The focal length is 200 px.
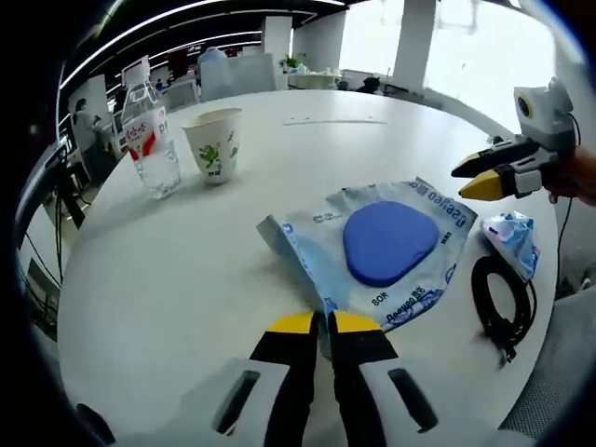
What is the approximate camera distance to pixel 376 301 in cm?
13.1

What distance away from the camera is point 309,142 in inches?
12.32

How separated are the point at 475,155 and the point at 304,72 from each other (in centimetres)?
347.6

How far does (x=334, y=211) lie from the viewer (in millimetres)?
182

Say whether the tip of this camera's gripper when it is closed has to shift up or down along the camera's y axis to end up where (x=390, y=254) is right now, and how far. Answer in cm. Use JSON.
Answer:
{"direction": "up", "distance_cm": 3.0}

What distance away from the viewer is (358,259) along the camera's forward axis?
0.15 metres

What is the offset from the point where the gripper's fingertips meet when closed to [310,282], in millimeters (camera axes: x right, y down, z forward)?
(-2, -13, 11)

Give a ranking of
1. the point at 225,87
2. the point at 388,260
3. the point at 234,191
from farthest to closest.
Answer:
1. the point at 225,87
2. the point at 234,191
3. the point at 388,260

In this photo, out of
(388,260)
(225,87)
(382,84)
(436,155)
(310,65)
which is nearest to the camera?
(388,260)

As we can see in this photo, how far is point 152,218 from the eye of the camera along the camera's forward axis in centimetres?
17.4

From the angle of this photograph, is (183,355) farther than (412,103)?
No

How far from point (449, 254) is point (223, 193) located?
0.825ft

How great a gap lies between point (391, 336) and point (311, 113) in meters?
0.52

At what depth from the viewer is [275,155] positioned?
27.5cm

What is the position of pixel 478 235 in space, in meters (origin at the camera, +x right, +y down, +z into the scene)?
(0.211, 0.007, 0.194)

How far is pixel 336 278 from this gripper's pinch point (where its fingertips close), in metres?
0.03

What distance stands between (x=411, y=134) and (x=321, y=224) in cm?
42.9

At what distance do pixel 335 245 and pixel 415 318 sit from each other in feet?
0.29

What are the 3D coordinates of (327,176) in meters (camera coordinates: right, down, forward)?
(0.013, -0.067, 0.242)

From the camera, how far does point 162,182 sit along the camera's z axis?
7.31 inches

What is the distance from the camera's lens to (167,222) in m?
0.17

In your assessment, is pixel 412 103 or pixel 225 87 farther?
pixel 412 103

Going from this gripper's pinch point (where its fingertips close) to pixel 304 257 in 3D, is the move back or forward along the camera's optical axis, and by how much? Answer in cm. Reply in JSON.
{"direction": "forward", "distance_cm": 2.1}

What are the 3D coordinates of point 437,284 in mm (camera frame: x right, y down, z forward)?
(103, 47, 141)

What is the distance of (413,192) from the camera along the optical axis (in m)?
0.21

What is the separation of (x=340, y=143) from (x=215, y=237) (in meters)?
0.26

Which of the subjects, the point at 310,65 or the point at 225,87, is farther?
the point at 310,65
